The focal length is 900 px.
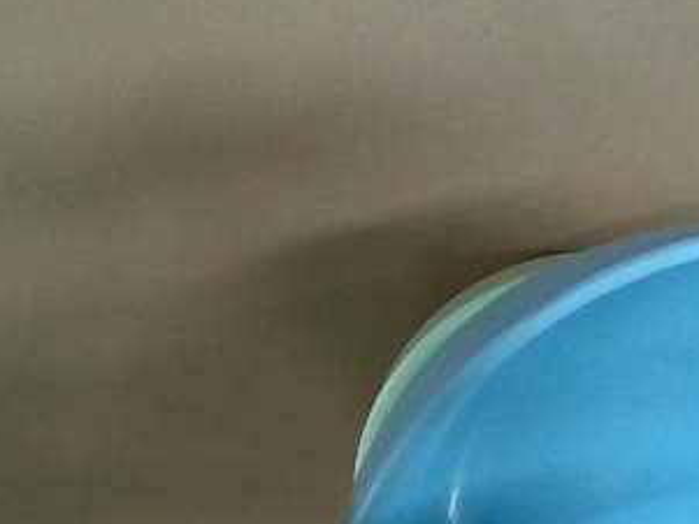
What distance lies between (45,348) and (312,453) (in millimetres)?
94

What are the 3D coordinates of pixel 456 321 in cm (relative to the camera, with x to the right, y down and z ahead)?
(3.1, 1.7, 26.2)

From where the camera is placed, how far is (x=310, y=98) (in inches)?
10.54

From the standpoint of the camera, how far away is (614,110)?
268 mm

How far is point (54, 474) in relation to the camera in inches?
12.22

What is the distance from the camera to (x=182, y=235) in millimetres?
282

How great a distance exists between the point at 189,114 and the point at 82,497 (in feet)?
0.46

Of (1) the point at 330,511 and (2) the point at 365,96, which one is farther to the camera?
(1) the point at 330,511

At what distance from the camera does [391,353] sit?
0.29 m

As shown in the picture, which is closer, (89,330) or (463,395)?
(463,395)

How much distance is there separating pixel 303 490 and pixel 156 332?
0.246 ft

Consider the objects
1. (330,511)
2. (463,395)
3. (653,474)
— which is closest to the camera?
(463,395)

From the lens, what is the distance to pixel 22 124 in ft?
0.89

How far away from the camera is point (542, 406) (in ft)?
0.61

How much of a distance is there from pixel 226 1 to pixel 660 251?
16.3 centimetres

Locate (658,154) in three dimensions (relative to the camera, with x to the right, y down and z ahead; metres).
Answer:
(0.095, -0.033, 0.272)

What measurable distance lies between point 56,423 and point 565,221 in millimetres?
179

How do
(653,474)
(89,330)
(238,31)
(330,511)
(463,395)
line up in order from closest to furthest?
1. (463,395)
2. (653,474)
3. (238,31)
4. (89,330)
5. (330,511)

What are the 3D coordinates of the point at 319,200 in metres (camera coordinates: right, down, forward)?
(-0.009, -0.019, 0.278)

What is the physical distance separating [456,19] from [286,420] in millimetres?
141

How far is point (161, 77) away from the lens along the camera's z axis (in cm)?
26.6

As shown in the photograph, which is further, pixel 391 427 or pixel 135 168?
pixel 135 168

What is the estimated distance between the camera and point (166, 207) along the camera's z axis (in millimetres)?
279
